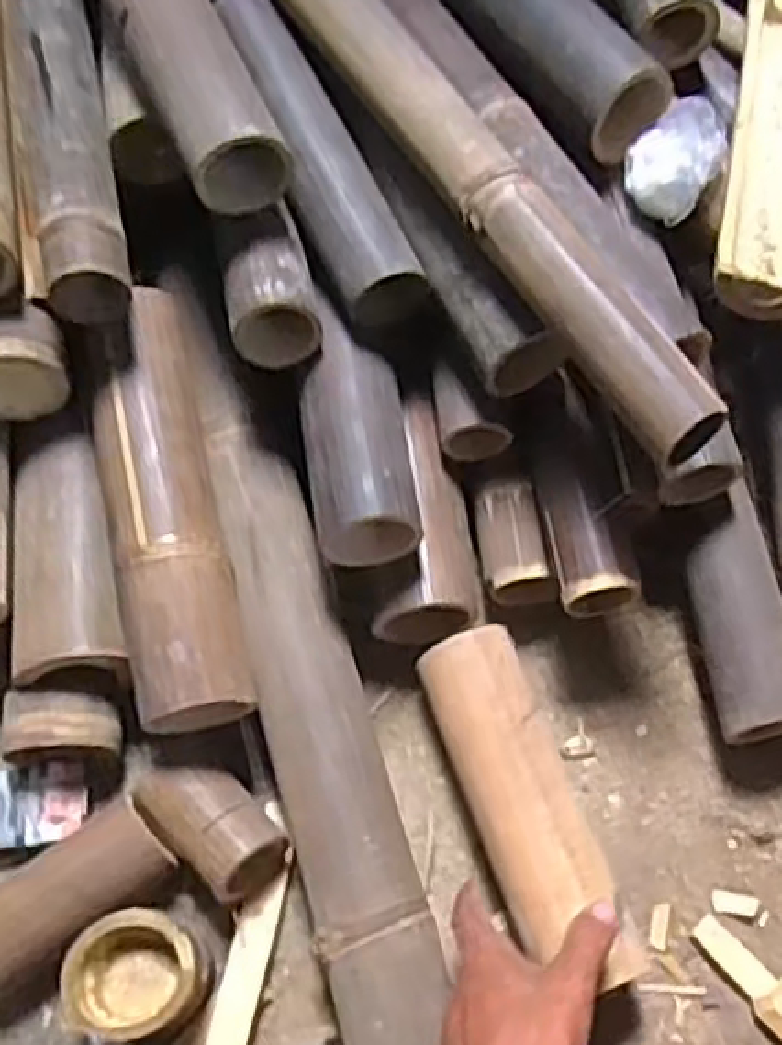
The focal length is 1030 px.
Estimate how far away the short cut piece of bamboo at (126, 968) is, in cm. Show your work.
Edges: (58, 975), (213, 975)
Physical size ≈ 9.5 cm
Apparent size = 213 − 58 = 155 px
Distance from the camera = focal length × physical size ÷ apparent size = 1030 × 9.5 ÷ 155 = 63.1 cm
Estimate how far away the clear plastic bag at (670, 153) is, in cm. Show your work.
Edges: (720, 114), (635, 208)
Physical size ≈ 9.1 cm
Apparent size = √((720 − 635)² + (208 − 114)²) = 127 px
Distance from the camera = focal length × physical size ÷ apparent size = 1030 × 9.1 ÷ 127 = 73.8 cm
